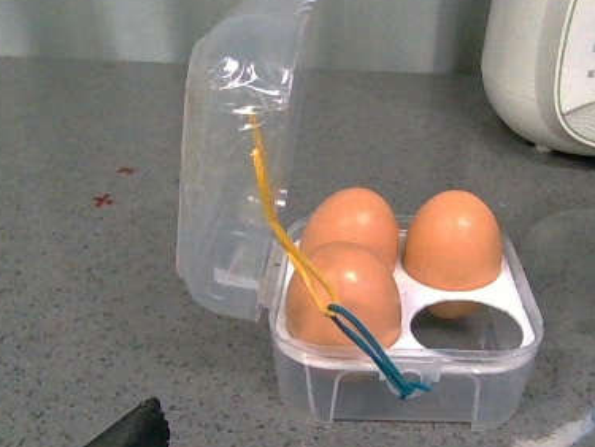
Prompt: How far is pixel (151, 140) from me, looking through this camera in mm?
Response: The depth is 504 millimeters.

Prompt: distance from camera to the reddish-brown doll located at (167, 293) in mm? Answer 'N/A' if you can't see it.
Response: N/A

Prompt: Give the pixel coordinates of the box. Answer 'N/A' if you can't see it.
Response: (402, 360)

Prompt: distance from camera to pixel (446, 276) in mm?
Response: The depth is 251 millimeters.

